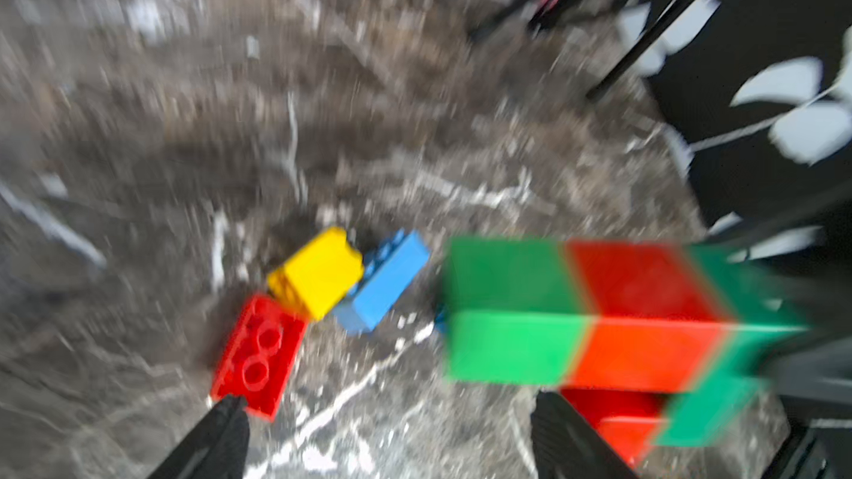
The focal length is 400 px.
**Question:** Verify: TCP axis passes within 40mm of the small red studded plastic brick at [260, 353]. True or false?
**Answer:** false

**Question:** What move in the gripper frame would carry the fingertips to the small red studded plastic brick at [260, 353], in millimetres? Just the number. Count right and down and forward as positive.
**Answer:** -63, +77, +84

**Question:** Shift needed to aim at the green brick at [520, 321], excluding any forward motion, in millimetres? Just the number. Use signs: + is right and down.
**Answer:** +38, -4

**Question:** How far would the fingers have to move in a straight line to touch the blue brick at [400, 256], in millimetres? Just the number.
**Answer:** 160

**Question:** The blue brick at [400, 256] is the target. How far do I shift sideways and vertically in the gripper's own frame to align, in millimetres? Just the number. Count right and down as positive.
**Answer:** +10, +66

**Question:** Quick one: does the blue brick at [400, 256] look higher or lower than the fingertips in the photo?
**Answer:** higher

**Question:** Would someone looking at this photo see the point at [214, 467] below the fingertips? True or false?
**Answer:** true

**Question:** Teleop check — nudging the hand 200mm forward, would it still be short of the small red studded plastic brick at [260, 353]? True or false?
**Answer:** false

